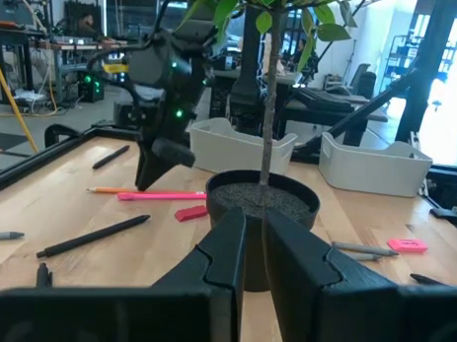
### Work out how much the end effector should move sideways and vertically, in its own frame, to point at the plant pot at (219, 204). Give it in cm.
Go 1.7 cm left and 8.4 cm down.

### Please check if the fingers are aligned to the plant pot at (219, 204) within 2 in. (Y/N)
N

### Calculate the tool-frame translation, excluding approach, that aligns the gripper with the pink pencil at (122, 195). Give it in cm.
You'd move 17.6 cm left and 16.1 cm down.

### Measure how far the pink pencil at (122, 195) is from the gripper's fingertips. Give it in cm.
That's about 43.7 cm.

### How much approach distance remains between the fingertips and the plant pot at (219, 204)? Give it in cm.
Approx. 18.3 cm.

